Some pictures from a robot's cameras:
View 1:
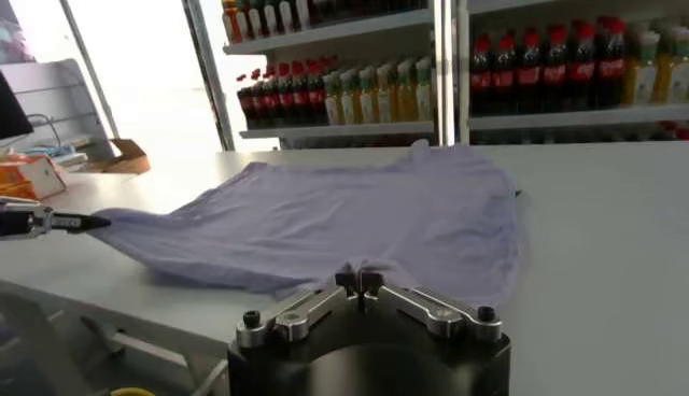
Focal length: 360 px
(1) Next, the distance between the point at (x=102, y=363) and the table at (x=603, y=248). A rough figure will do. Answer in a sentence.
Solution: The segment joining the point at (x=102, y=363) and the table at (x=603, y=248) has a length of 1.6 m.
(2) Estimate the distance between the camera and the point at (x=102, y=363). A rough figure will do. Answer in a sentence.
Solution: Looking through the camera, the point at (x=102, y=363) is about 1.3 m away.
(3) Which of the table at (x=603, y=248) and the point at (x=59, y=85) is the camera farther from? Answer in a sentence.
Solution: Between the table at (x=603, y=248) and the point at (x=59, y=85), the greater distance from the camera belongs to the point at (x=59, y=85).
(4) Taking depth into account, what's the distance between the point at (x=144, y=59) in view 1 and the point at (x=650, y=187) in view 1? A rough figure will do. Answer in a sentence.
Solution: The Euclidean distance from the point at (x=144, y=59) in view 1 to the point at (x=650, y=187) in view 1 measures 2.9 m.
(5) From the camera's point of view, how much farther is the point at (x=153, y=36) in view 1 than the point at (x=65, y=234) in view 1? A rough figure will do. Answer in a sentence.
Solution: Measured from the camera, the point at (x=153, y=36) in view 1 sits behind the point at (x=65, y=234) in view 1 by 1.8 m.
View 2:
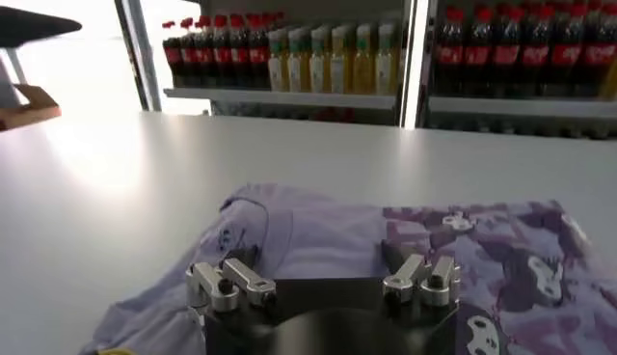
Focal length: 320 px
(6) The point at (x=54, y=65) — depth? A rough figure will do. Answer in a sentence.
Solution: Looking through the camera, the point at (x=54, y=65) is about 2.2 m away.
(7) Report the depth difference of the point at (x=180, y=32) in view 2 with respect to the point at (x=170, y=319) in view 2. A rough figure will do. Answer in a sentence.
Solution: Relative to the point at (x=170, y=319) in view 2, the point at (x=180, y=32) in view 2 is further back by 0.9 m.
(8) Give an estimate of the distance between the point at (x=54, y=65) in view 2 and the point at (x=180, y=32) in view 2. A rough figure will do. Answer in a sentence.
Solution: The 3D distance between the point at (x=54, y=65) in view 2 and the point at (x=180, y=32) in view 2 comes to 1.7 m.
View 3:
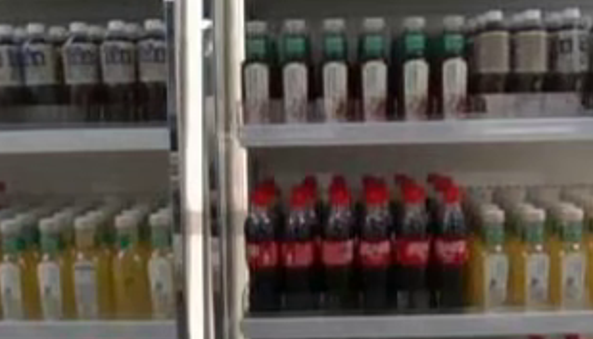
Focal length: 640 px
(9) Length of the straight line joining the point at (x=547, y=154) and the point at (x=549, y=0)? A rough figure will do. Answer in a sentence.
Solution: As the crow flies, the point at (x=547, y=154) to the point at (x=549, y=0) is 0.3 m.
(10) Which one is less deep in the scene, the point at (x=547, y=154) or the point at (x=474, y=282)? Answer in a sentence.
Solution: From the camera's viewpoint, the closer of the point at (x=547, y=154) and the point at (x=474, y=282) is the point at (x=474, y=282).
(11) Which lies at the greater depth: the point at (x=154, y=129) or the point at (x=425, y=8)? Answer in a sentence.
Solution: Out of the point at (x=154, y=129) and the point at (x=425, y=8), the one further from the camera is the point at (x=425, y=8).
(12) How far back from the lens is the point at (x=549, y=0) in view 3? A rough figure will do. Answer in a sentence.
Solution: Relative to the camera, the point at (x=549, y=0) in view 3 sits at a depth of 1.5 m.
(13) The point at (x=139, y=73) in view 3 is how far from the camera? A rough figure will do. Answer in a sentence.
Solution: The depth of the point at (x=139, y=73) in view 3 is 1.2 m.
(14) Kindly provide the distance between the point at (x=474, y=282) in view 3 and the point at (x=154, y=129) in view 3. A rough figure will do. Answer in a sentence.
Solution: In the real scene, the point at (x=474, y=282) in view 3 and the point at (x=154, y=129) in view 3 are separated by 0.7 m, point to point.
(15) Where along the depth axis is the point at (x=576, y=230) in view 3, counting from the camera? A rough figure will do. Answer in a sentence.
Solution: The estimated depth of the point at (x=576, y=230) in view 3 from the camera is 1.1 m.
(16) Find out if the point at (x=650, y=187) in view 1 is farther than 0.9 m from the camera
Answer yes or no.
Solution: no
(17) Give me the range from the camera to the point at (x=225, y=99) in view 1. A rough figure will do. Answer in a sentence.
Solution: From the lens, the point at (x=225, y=99) in view 1 is about 2.4 m away.
